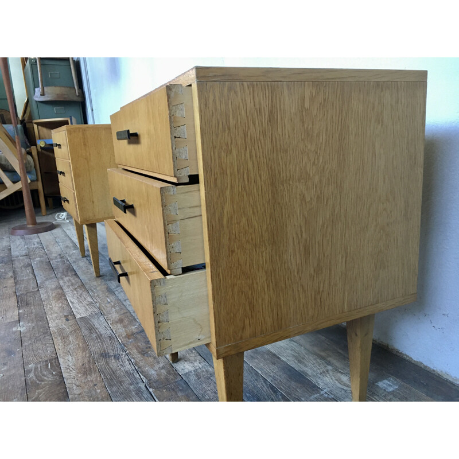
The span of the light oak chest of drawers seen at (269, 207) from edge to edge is 54.2 cm.
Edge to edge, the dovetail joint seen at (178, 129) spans 2.2 cm.
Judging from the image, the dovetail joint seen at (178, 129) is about 13.7 cm long.
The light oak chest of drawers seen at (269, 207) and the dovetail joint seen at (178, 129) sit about 18.9 cm from each other.
